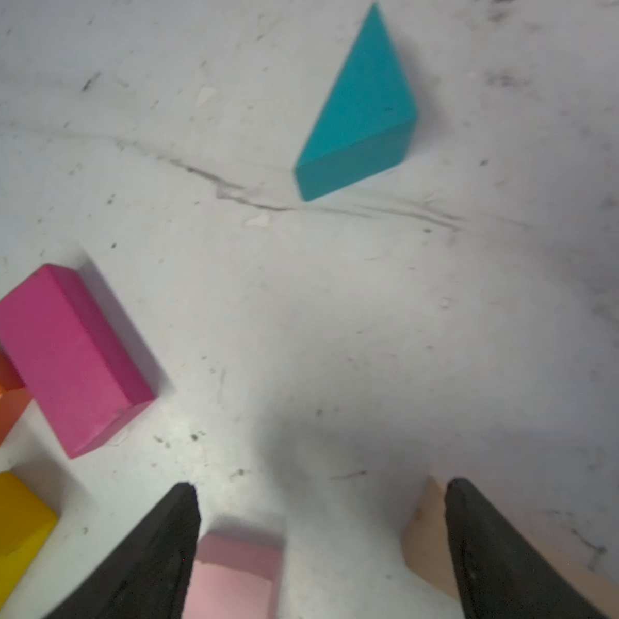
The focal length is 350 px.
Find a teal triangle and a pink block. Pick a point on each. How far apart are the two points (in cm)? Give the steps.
Teal triangle: at (358, 107), depth: about 10.6 cm
Pink block: at (235, 573), depth: about 10.9 cm
Difference across the image: about 14.0 cm
Depth difference = 10.9 - 10.6 = 0.3 cm
Total distance = sqrt(difference across the image^2 + depth difference^2) = sqrt(14.0^2 + 0.3^2) = 14.0 cm
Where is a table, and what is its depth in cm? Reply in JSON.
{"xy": [524, 321], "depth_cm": 12.4}
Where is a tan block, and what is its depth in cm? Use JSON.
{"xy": [422, 535], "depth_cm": 10.7}
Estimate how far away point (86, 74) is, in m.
0.150
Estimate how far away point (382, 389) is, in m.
0.126
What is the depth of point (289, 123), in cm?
13.9
